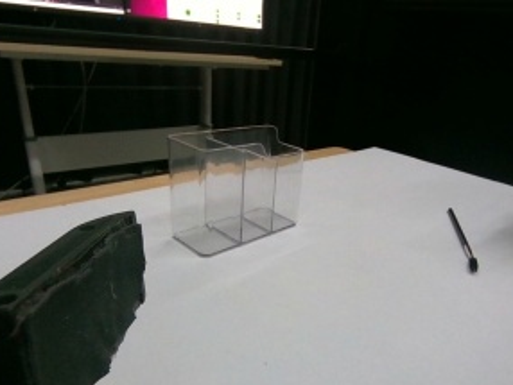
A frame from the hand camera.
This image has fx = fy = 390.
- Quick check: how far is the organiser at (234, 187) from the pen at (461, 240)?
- Approx. 26.4cm.
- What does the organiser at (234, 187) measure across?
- Approx. 13.5cm.
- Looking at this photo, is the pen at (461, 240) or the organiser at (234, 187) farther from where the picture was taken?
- The pen.
